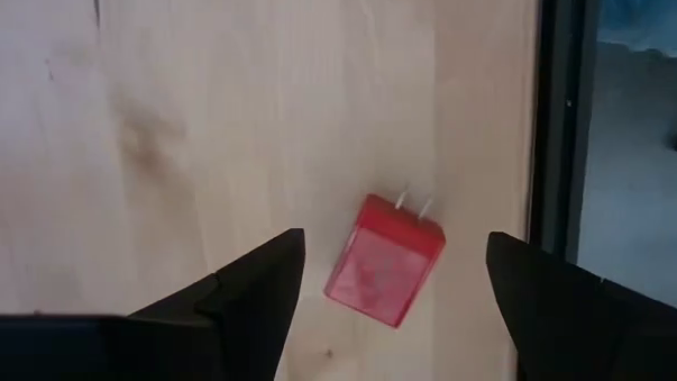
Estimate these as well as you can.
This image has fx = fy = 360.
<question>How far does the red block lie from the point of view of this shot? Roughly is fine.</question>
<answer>approx. 0.19 m</answer>
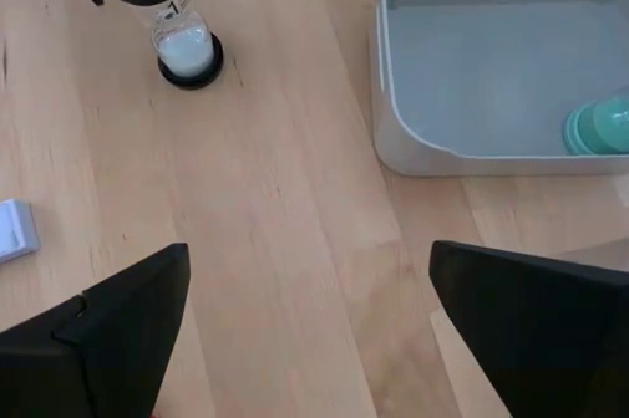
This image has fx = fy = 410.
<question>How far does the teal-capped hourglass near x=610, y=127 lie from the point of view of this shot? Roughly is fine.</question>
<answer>approx. 0.24 m</answer>
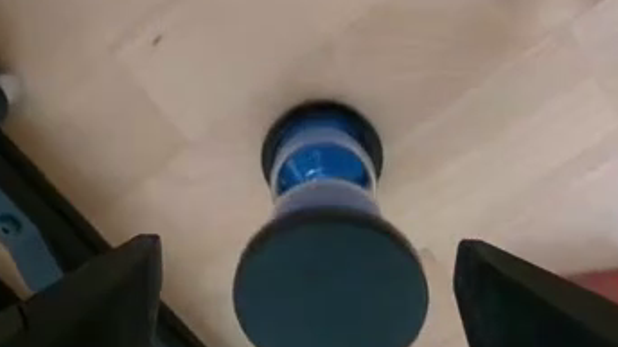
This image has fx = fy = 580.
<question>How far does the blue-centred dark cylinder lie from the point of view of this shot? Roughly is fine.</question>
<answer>approx. 0.13 m</answer>
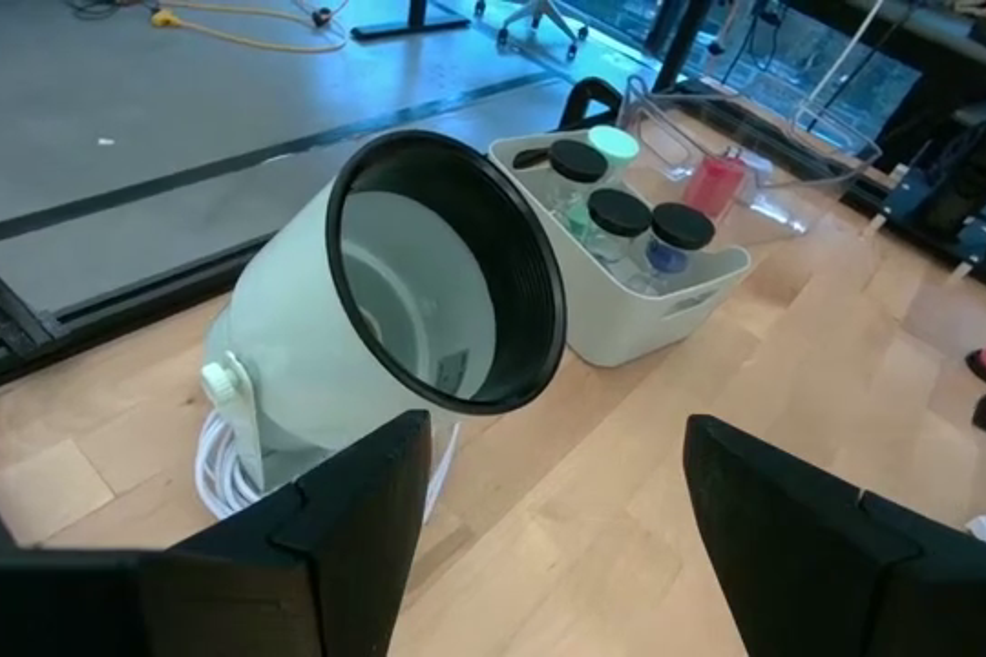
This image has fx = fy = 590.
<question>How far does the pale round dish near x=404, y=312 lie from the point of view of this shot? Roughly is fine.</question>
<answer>approx. 0.31 m</answer>
